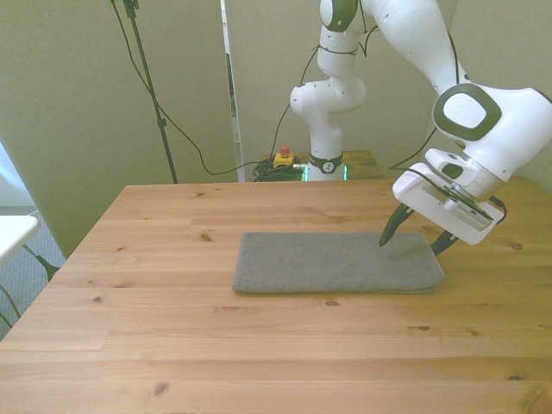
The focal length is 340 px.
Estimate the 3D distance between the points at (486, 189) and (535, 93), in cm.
15.6
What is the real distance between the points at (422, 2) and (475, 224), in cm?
42.0
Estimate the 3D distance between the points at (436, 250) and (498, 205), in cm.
13.3
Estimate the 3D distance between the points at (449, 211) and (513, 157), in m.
0.130
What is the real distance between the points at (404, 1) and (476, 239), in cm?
46.4
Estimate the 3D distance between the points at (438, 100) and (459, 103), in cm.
4.1
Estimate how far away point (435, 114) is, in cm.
59.6
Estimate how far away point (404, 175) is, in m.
0.604
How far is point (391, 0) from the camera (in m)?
0.650
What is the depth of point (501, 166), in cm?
53.9
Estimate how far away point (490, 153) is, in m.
0.542
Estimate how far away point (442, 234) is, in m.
0.651
